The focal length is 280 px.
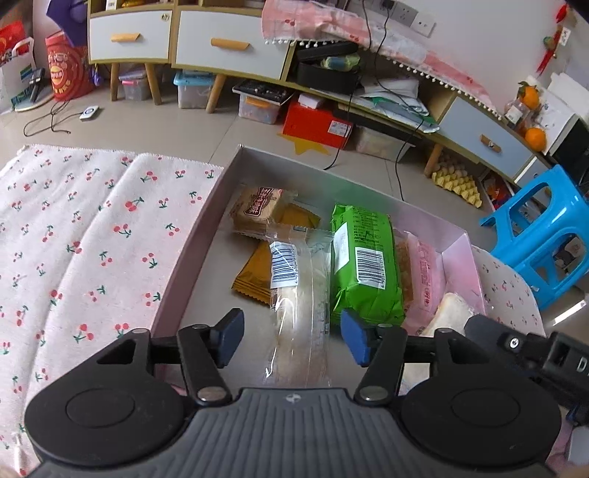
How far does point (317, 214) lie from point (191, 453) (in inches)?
9.22

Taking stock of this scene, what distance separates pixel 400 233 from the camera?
25.5 centimetres

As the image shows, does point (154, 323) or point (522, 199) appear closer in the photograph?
point (154, 323)

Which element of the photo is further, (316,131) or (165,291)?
(316,131)

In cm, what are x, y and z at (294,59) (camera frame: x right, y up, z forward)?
(0.7, 58.3, 69.0)

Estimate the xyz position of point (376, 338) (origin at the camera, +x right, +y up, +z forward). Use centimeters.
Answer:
(3.2, -3.4, 9.8)

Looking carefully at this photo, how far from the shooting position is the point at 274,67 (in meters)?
0.705

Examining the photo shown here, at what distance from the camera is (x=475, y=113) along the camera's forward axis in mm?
694

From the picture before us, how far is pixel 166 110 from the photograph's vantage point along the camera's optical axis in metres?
0.843

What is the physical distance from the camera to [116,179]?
0.224 meters

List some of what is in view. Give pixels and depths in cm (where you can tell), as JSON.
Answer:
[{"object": "clear-wrapped pastry", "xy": [300, 305]}, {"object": "orange sachet", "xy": [254, 274], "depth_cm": 19.6}, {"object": "pink-walled box", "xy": [191, 250], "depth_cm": 16.7}, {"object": "green packet", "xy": [363, 265], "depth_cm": 18.5}, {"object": "red box", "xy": [317, 123], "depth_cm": 84.9}, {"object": "pink packet", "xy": [423, 272], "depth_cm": 22.3}]

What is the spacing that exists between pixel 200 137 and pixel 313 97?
39.2cm

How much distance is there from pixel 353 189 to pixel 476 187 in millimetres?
1149

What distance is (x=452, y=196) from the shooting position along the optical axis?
98.3 centimetres

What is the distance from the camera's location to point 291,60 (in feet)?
2.233

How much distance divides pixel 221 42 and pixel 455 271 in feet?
2.746

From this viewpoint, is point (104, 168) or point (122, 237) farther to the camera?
point (104, 168)

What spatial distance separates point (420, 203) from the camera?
2.899 feet
